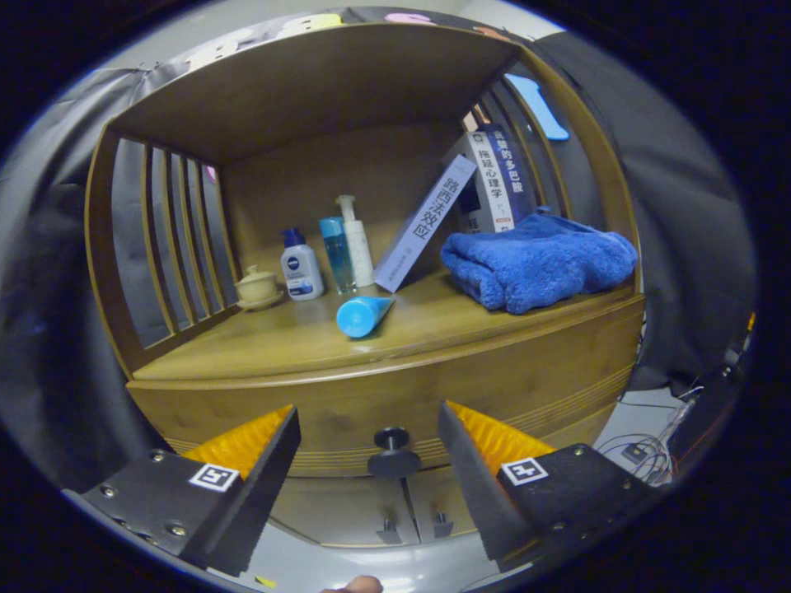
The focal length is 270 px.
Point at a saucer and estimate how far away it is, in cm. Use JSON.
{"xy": [259, 305], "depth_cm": 44.0}
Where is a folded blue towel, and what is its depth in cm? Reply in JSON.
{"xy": [537, 259], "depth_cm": 17.6}
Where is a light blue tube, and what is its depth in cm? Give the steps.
Location: (363, 315)
Opposite edges: (346, 301), (378, 324)
Apparent span = √((378 - 346)² + (324 - 301)²) = 39 px
Actual span ≈ 3.2 cm
Depth = focal length × actual span / apparent span = 270 × 3.2 / 39 = 22.2 cm
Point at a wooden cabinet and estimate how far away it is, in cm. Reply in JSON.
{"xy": [495, 379], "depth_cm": 17.9}
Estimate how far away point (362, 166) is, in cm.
47.8
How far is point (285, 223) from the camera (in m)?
0.505
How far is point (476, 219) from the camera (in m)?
0.394
